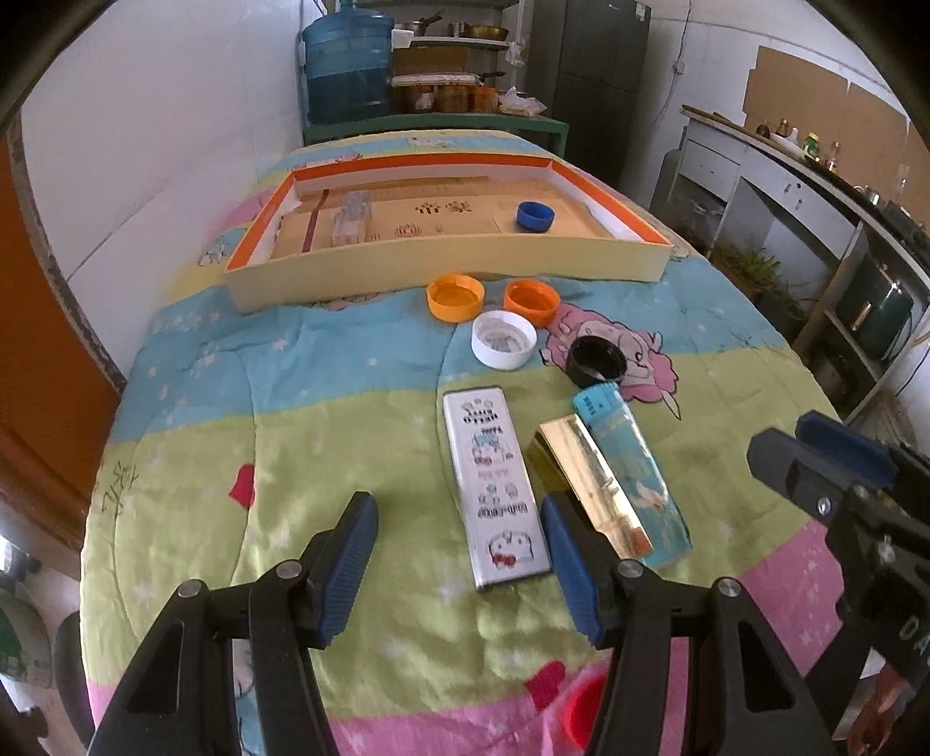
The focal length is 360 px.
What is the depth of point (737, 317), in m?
0.221
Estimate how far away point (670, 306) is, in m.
0.213
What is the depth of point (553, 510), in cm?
10.6
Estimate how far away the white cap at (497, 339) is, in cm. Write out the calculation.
Real size ≈ 3.1 cm
Opposite edges: (472, 336), (535, 345)
Apparent size = sqrt((535 - 472)^2 + (345 - 336)^2) = 64 px
Distance from the camera = focal length * real size / apparent size = 360 * 3.1 / 64 = 17.4 cm
